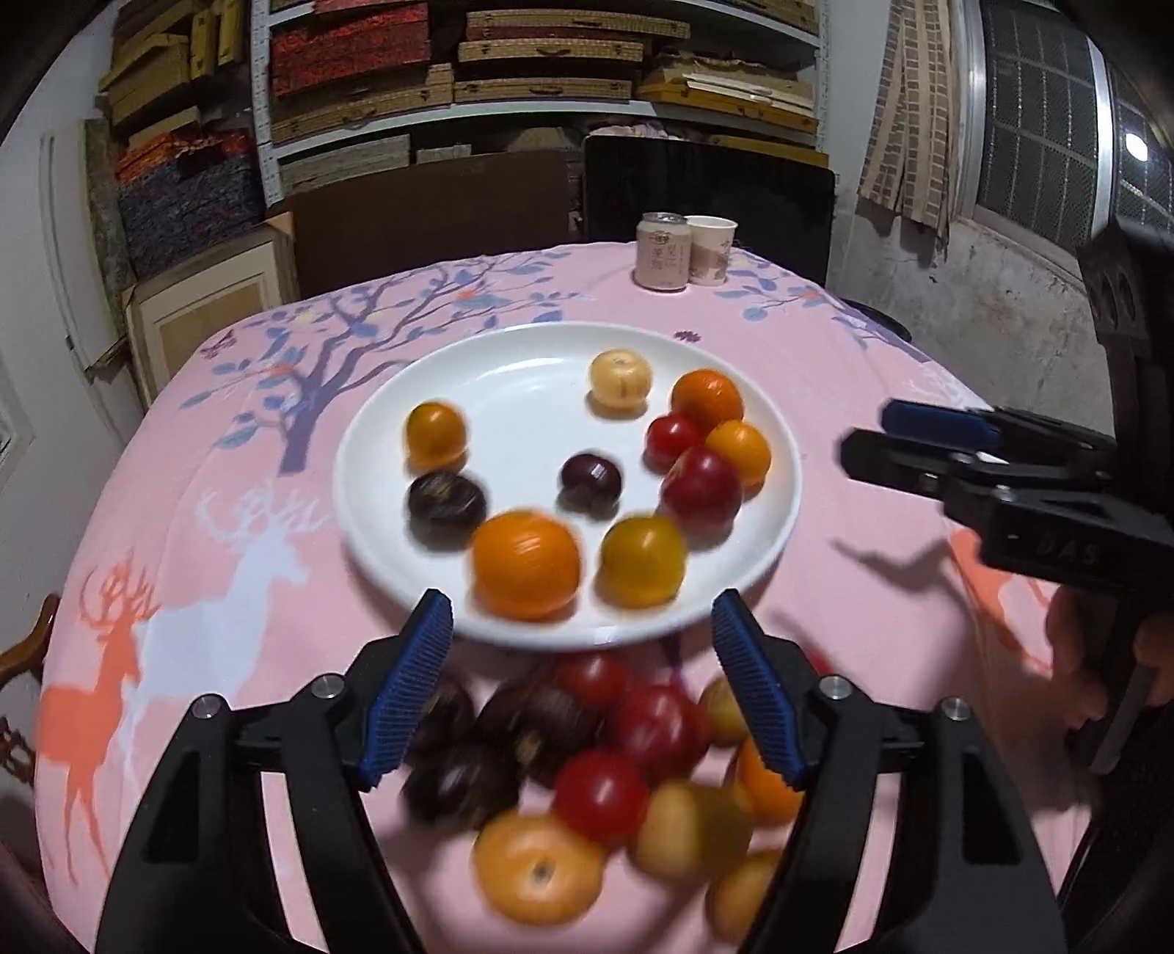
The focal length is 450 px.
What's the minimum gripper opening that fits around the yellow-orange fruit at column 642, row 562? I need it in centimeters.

Approximately 3.7 cm.

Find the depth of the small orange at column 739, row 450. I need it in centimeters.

About 22.2 cm.

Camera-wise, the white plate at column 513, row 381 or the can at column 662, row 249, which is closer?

The nearer one is the white plate.

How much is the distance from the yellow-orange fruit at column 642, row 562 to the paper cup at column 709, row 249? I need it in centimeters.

Best guess: 46.4 cm.

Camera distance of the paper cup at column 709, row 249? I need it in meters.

0.486 m.

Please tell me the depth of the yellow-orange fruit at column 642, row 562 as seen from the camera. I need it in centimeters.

I'd say 17.7 cm.

